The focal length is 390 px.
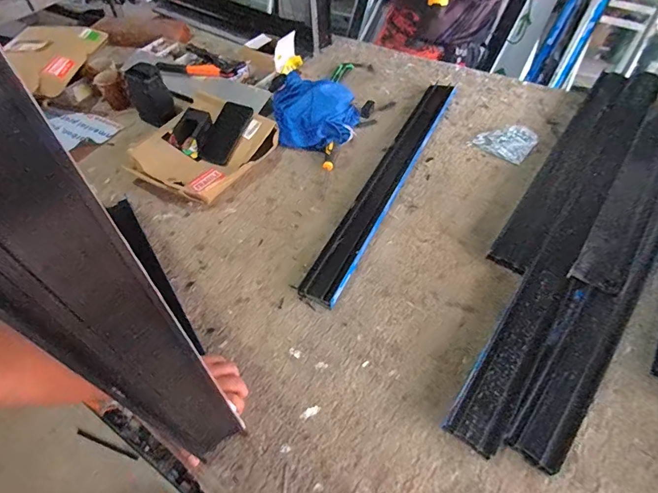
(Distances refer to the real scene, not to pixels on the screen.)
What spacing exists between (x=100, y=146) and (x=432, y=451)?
0.998 metres

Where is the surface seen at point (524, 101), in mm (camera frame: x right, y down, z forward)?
(499, -374, 1072)

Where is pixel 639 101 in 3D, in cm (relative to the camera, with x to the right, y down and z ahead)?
(71.9, -34.0, 100.0)

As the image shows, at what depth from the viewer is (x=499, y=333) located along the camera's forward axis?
632 mm

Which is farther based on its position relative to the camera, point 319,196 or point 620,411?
point 319,196

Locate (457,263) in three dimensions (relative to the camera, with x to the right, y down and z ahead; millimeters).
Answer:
(231, 31, 748)

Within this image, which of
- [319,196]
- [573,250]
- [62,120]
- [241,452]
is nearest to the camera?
[241,452]

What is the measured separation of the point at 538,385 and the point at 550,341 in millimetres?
79

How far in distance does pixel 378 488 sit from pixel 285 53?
1.077 metres

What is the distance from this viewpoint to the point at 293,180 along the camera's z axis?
0.889 metres

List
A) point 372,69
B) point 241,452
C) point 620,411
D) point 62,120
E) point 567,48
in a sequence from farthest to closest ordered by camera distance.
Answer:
point 567,48 → point 372,69 → point 62,120 → point 620,411 → point 241,452

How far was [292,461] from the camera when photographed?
0.535 meters

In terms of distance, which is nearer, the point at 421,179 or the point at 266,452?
the point at 266,452

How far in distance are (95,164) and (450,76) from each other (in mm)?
993

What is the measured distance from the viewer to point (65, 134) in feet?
3.196

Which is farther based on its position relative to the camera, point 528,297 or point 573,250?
point 573,250

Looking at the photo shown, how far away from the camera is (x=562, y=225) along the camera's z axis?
780 millimetres

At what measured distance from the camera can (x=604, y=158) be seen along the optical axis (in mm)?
891

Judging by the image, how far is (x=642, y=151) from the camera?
0.889 meters

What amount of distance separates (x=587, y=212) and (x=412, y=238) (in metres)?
0.331

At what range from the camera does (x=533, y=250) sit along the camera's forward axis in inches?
29.26

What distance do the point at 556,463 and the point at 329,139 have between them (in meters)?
0.715

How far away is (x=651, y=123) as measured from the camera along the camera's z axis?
37.48 inches
